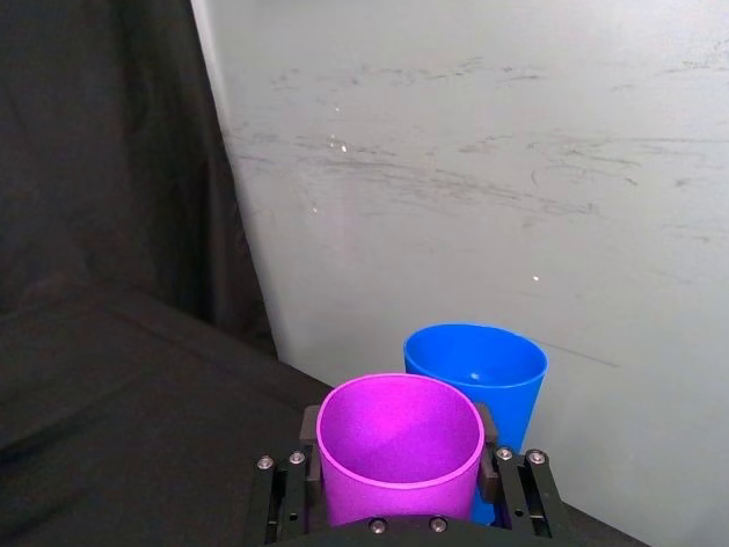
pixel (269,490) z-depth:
5 inches
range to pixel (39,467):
16 inches
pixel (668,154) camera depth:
17 inches
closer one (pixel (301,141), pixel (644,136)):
Pixel (644,136)
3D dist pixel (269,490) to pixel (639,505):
26 inches
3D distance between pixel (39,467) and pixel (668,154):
25 inches
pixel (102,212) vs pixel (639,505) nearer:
Pixel (639,505)
